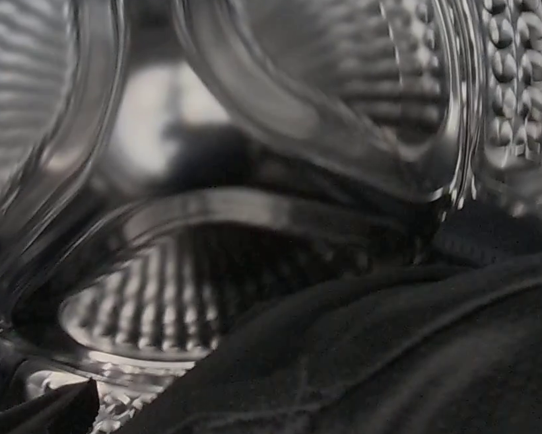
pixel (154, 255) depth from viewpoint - 20.5 cm
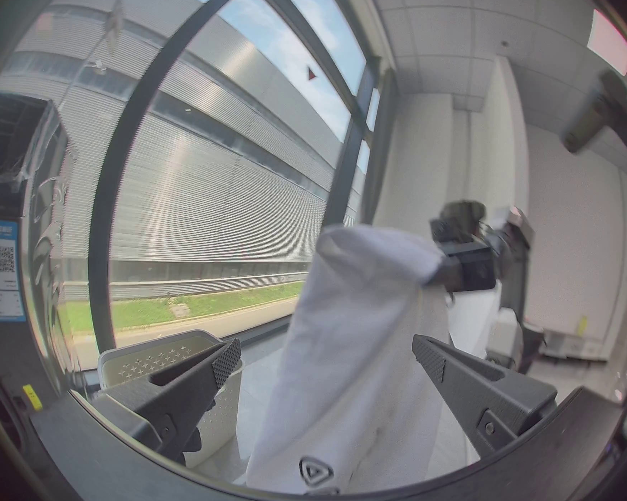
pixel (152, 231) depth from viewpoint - 56.8 cm
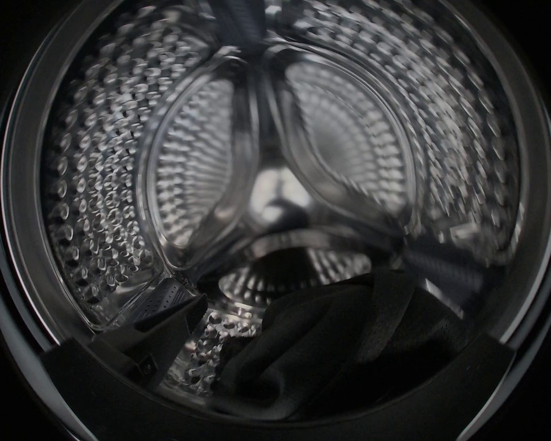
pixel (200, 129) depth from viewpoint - 16.9 cm
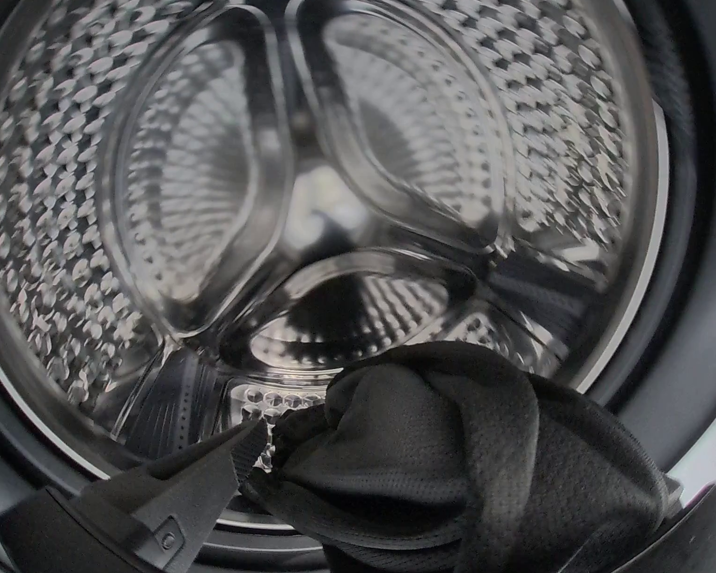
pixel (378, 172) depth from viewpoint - 21.6 cm
